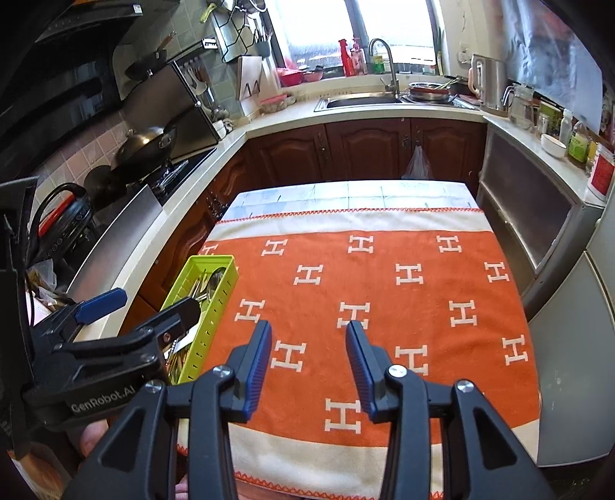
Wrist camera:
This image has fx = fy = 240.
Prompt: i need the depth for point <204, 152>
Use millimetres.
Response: Looks like 805 mm.

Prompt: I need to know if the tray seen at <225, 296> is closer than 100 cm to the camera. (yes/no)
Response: Yes

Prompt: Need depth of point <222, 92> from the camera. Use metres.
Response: About 0.871 m.

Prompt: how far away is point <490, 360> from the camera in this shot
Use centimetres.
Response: About 23.6 cm from the camera.

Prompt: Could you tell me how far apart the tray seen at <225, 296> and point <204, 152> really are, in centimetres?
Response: Looks like 70.4 cm.

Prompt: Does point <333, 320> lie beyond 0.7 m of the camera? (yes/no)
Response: No

